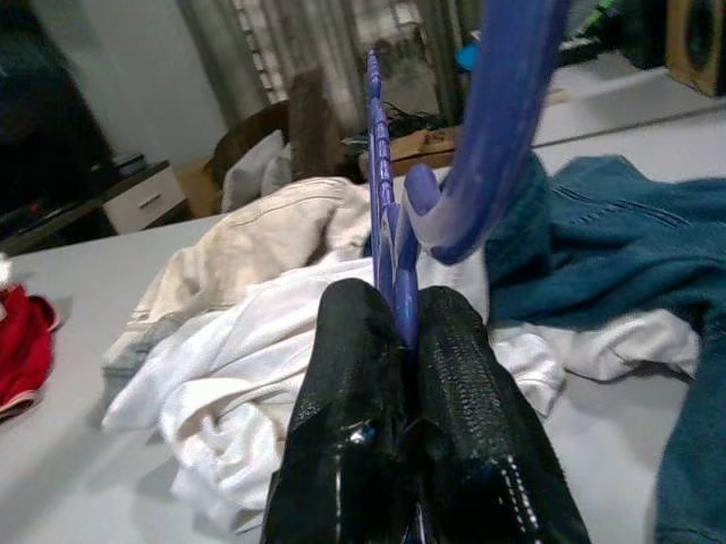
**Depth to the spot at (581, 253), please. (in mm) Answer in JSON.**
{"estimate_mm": 322}

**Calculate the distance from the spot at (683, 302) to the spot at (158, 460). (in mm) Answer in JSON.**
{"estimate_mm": 363}

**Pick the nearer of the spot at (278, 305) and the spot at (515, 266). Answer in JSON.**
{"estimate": "spot at (515, 266)"}

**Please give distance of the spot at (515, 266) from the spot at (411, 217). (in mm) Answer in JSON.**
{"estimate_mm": 245}

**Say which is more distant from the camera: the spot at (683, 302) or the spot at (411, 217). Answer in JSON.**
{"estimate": "spot at (683, 302)"}

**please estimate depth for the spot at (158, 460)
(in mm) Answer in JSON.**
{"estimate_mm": 342}

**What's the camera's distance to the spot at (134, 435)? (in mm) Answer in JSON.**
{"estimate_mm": 379}

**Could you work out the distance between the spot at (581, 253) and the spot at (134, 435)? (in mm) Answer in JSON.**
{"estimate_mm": 381}

